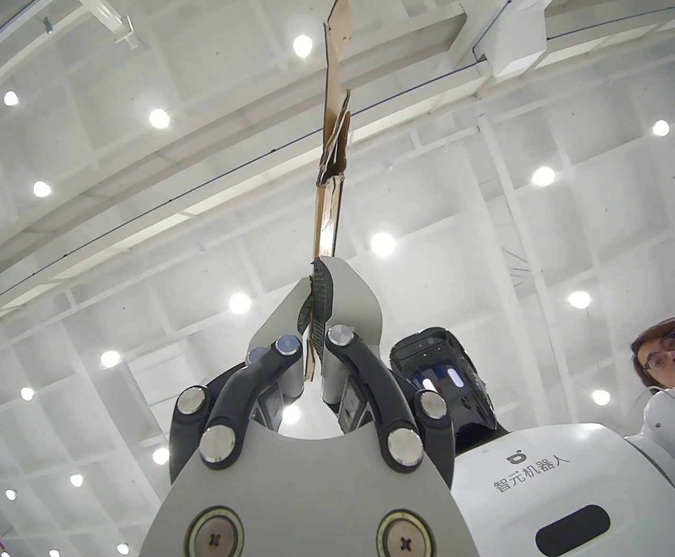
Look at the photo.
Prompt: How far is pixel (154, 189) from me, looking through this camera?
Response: Relative to the camera, pixel (154, 189) sits at a depth of 3.64 m.

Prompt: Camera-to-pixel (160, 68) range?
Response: From the viewpoint of this photo, pixel (160, 68) is 3.09 m away.

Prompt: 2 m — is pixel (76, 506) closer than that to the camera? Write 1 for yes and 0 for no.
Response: 0

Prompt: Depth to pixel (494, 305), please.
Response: Seen from the camera, pixel (494, 305) lies at a depth of 3.37 m.

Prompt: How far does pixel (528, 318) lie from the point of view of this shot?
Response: The distance from the camera to pixel (528, 318) comes out to 3.20 m.

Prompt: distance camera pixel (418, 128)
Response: In this image, the depth of pixel (418, 128) is roughly 3.55 m.

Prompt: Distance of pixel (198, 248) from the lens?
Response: The photo places pixel (198, 248) at a depth of 3.86 m.

